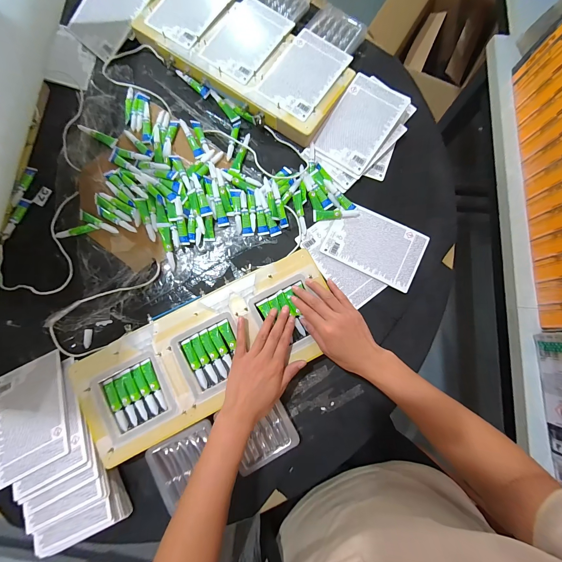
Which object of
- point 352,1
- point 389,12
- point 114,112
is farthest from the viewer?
point 352,1

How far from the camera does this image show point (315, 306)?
405 millimetres

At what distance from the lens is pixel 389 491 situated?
365 mm

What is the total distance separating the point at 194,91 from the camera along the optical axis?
539 millimetres

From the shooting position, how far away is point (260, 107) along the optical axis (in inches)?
19.50

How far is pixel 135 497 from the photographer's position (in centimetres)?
42.0

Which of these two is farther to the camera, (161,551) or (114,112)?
(114,112)

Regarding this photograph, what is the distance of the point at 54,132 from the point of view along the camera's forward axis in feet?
1.702

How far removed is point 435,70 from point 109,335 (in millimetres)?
1566

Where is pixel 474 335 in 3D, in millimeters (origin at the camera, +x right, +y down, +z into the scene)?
(864, 246, 1188)

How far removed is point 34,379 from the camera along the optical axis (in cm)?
44.1

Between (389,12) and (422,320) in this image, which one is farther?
(389,12)

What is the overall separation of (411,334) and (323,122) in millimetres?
420

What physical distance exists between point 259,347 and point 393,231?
31.8 cm

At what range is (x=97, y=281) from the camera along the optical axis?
47.4 cm

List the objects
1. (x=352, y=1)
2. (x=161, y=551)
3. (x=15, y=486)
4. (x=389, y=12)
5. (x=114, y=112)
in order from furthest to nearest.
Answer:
(x=352, y=1) > (x=389, y=12) > (x=114, y=112) > (x=15, y=486) > (x=161, y=551)

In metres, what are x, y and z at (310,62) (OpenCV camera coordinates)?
(0.056, -0.408, 0.498)

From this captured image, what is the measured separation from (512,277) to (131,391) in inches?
26.78

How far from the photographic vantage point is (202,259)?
48.3 cm

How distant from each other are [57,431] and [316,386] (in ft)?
1.317

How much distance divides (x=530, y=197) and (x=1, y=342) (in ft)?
3.197

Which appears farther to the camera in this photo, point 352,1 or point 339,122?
point 352,1

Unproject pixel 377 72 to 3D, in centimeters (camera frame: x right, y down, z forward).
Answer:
(20.1, -43.4, 55.6)
